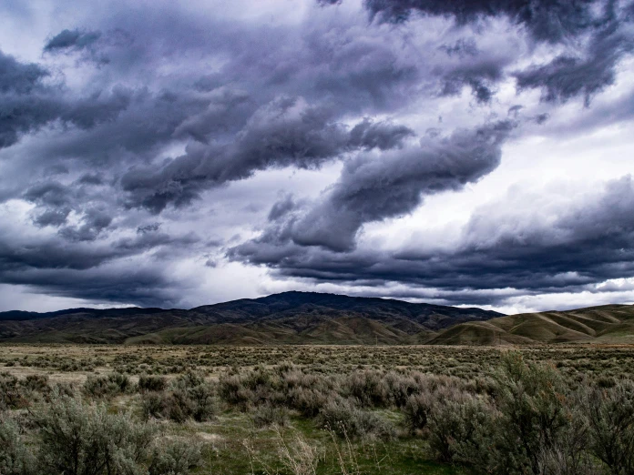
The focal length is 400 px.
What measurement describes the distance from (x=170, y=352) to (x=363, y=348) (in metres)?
32.9

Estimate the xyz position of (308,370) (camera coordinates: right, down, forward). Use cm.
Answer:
(-57, 846, 2503)

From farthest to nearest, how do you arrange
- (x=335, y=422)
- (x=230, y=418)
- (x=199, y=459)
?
(x=230, y=418) → (x=335, y=422) → (x=199, y=459)

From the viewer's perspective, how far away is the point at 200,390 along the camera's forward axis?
14.0 metres

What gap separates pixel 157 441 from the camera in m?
8.46

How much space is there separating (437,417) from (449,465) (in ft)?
3.28

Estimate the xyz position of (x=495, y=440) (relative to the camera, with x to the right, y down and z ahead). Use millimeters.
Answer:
(3048, 3488, 6876)

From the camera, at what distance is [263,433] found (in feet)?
37.9

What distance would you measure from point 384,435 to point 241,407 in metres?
6.08

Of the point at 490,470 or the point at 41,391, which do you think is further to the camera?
the point at 41,391

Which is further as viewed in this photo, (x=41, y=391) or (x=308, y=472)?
(x=41, y=391)

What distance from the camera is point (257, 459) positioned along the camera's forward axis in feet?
28.9

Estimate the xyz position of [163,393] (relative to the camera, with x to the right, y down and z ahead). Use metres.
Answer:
(-5.42, 5.52, 13.81)

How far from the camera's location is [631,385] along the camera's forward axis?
14016 millimetres

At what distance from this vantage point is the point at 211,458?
9.28m

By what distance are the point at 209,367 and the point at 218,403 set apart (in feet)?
59.8

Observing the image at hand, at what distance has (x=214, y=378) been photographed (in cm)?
2276

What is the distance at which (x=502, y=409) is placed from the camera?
6.84m

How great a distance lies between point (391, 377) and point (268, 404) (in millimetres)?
6130

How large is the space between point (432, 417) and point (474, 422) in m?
2.85

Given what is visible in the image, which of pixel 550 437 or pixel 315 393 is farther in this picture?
pixel 315 393

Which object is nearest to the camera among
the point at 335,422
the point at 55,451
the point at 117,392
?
the point at 55,451

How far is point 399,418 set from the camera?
536 inches
